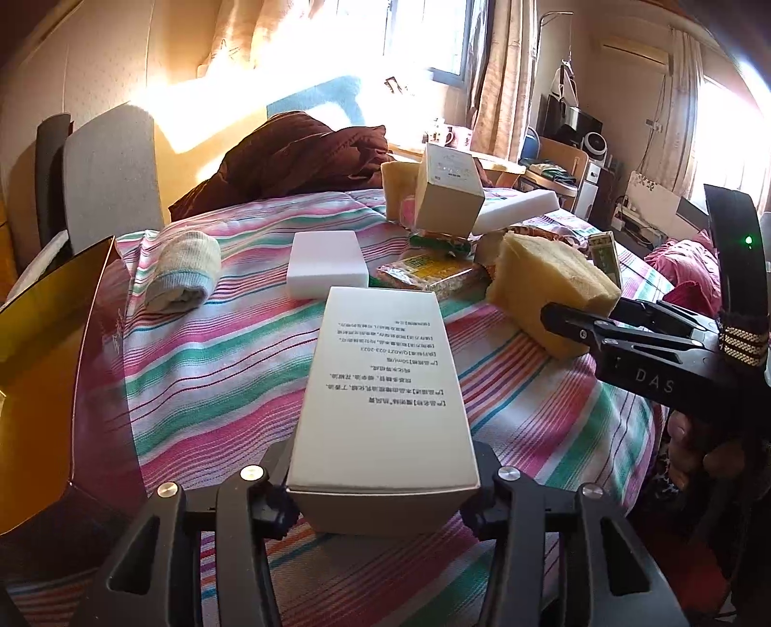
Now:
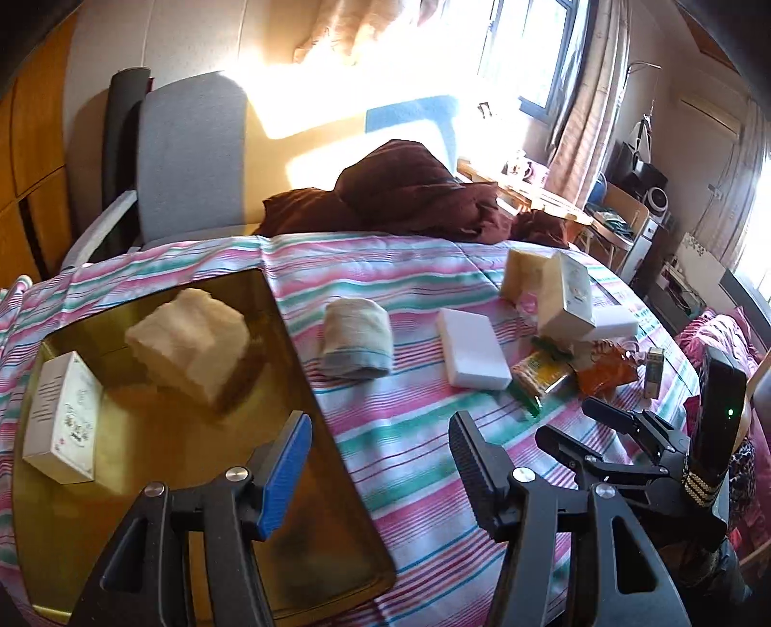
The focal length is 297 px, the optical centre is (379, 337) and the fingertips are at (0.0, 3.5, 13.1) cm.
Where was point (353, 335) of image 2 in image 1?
[168, 262]
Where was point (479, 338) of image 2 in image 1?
[334, 247]
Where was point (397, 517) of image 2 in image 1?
[170, 456]
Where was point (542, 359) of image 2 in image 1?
[430, 258]
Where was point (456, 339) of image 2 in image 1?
[300, 252]
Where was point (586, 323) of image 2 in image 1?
[470, 195]
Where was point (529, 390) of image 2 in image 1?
[403, 287]
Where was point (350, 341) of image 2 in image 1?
[164, 268]
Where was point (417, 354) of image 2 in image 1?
[259, 280]
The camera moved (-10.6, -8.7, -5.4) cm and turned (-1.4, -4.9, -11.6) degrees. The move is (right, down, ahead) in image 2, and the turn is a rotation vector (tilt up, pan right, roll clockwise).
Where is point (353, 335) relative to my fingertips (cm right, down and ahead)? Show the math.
Same point in image 1: (168, 262)
Lens distortion: too large to triangulate
Depth by eye: about 23.9 cm
Right of the camera = (x - centre x) * depth / focal length = (353 - 379) * 23.9 / 297 = -2.1 cm
Down from the camera = (y - centre y) * depth / focal length = (335 - 337) * 23.9 / 297 = -0.2 cm
From the fingertips = (right, down, depth) - fingertips = (-2.1, -0.2, 23.9) - (0.0, 3.5, 13.1) = (-2.1, -3.7, 10.8) cm
Between the fingers? no
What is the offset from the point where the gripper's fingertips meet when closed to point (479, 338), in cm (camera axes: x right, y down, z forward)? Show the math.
Same point in image 1: (334, 247)
Lens distortion: small
Without the rotation = (334, 247) rotated by (1.4, 4.9, 11.6) degrees = (379, 235)
Shift in y = 235 - 338 = -103 px
Pixels from centre = 235 - 337 = -102 px
Depth = (focal length * move down - pixels from centre * move ahead) / shift = (297 * (-8.7) - (-102) * (-5.4)) / (-103) = (-2583.9 - 550.8) / (-103) = -3134.7 / (-103) = 30.4 cm
Right of the camera: about 10.7 cm
Down from the camera: about 0.1 cm
From the fingertips = (right, down, depth) - fingertips = (10.7, 0.1, 30.4) - (0.0, 3.5, 13.1) = (10.7, -3.4, 17.3) cm
Between the fingers? no
